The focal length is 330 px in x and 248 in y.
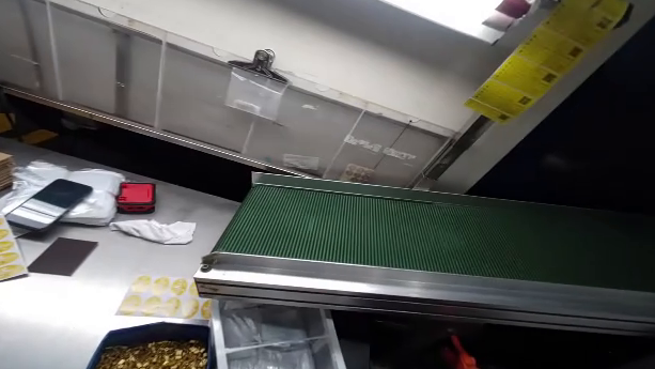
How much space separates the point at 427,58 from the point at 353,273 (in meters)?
0.58

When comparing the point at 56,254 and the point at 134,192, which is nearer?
the point at 56,254

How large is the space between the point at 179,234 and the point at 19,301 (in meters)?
0.30

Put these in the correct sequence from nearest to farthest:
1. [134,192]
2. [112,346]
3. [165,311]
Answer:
[112,346] → [165,311] → [134,192]

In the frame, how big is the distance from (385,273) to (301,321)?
0.897 ft

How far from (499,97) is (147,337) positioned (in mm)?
776

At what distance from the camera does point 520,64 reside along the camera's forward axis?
1.635 ft

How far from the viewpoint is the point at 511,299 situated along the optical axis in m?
0.55

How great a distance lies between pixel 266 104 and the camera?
74.9 centimetres

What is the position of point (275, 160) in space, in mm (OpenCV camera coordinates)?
(-133, -82, 868)

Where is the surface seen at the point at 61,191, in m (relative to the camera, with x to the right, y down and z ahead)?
(-0.599, 0.023, 0.785)

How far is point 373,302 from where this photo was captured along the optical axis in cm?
57.9

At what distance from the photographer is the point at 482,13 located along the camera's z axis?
1.652 ft

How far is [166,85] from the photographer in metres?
0.76

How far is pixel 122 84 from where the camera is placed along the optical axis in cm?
77.4

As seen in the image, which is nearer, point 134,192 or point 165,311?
point 165,311

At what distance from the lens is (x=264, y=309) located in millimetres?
664

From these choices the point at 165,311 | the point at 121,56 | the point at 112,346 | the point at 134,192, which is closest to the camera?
the point at 112,346

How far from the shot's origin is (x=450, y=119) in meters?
0.73

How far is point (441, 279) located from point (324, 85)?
0.55 metres

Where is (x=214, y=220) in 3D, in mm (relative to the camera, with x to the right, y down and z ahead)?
(-300, 130, 901)

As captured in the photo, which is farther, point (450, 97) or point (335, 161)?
point (335, 161)

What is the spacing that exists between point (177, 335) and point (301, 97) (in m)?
0.64
